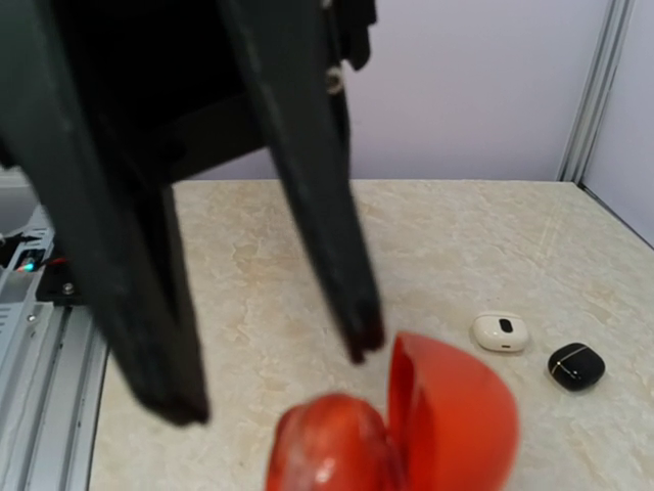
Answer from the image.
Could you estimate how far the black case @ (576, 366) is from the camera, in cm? 43.6 cm.
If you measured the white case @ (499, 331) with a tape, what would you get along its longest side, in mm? 54 mm.
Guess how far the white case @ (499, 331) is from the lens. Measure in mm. 468 mm.
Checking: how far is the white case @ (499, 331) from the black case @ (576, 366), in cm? 7.8 cm.
